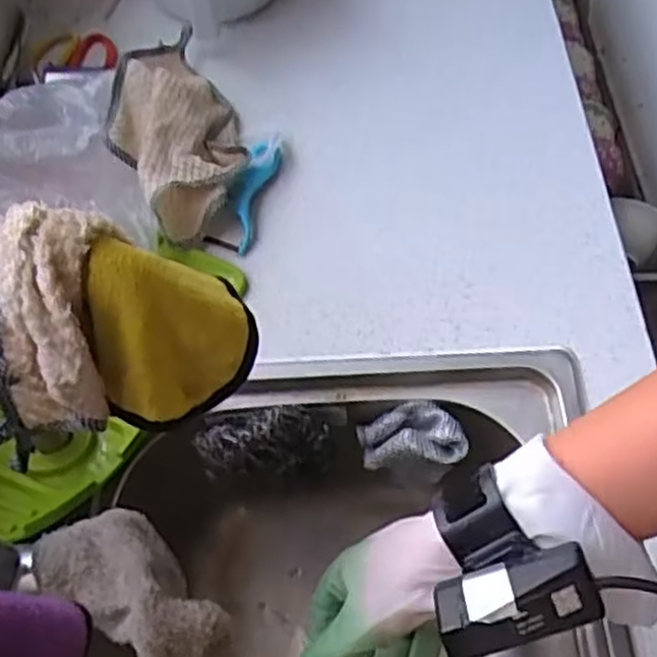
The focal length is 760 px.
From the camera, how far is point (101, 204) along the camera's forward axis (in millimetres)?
613

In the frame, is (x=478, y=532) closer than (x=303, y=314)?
Yes

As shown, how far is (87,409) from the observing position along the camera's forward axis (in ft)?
1.200

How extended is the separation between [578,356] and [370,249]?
0.192 m

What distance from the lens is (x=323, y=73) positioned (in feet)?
2.539

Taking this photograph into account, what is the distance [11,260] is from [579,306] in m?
0.437

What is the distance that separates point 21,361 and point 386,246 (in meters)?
0.361

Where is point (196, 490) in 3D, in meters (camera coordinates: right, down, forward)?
(-0.115, 0.142, 0.676)

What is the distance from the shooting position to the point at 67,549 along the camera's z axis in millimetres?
452

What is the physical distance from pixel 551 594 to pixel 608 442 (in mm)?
75

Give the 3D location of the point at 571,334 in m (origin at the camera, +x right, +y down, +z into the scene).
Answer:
(0.193, 0.004, 0.594)

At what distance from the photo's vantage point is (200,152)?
66.3 centimetres

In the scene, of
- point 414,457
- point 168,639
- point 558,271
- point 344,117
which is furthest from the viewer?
point 344,117

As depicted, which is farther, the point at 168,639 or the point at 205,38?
the point at 205,38

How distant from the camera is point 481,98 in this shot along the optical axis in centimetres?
76.6

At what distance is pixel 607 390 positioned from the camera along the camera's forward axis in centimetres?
56.5

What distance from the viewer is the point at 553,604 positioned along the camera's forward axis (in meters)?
0.323

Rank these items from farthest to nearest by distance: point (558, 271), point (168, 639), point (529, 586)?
1. point (558, 271)
2. point (168, 639)
3. point (529, 586)

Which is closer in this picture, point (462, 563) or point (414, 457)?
point (462, 563)

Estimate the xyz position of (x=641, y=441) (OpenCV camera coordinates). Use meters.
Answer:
(0.143, 0.052, 0.342)

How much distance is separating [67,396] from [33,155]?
0.309 m

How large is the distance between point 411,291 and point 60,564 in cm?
32.5

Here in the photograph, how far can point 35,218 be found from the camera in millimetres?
334
